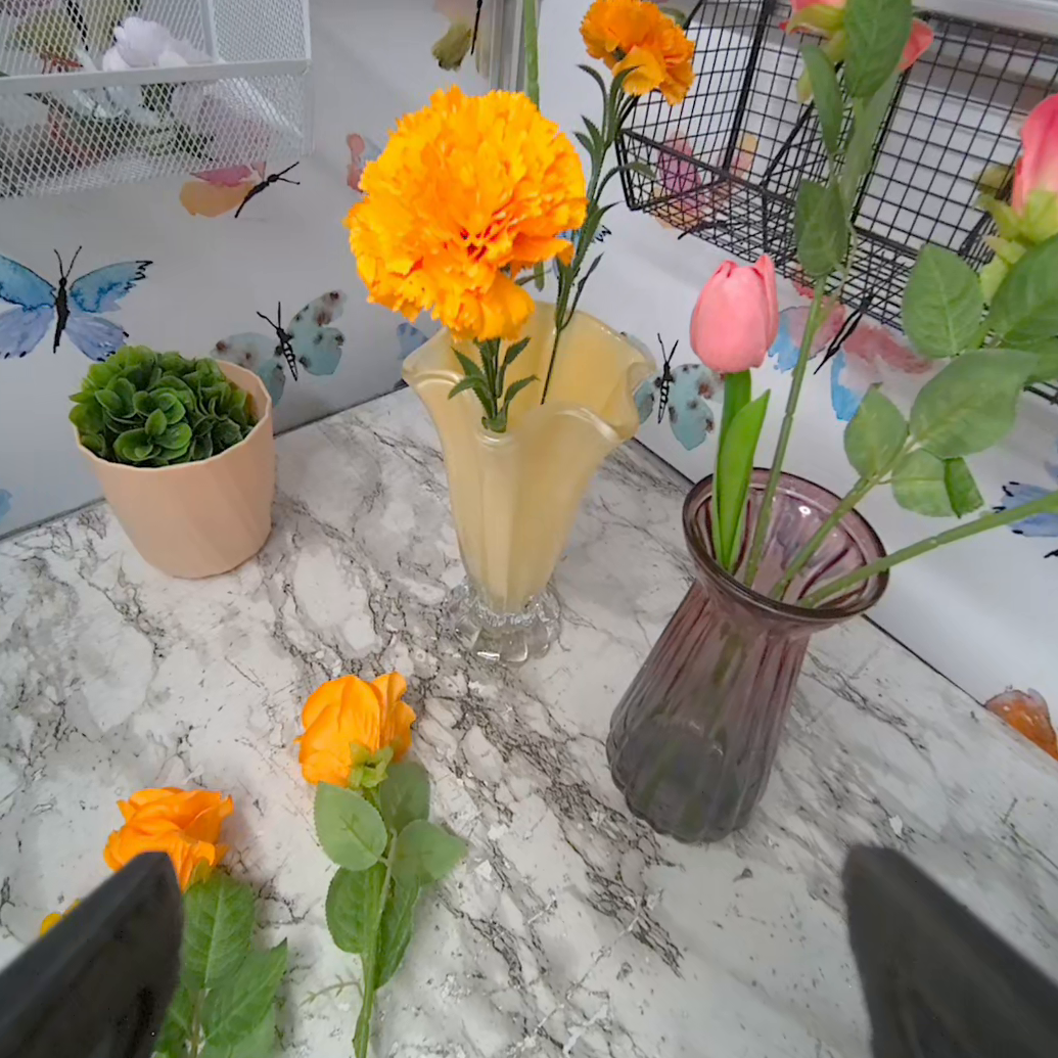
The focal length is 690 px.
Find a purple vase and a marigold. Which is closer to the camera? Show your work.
Purple vase: at (713, 647), depth ≈ 35.3 cm
Marigold: at (474, 191), depth ≈ 20.5 cm
Compare the depths: 20.5 < 35.3
Closer to the camera: marigold
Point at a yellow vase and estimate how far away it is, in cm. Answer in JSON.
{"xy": [522, 472], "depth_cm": 38.5}
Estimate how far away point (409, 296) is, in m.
0.208
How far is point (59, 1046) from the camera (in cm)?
7.3
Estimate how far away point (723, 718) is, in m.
0.365
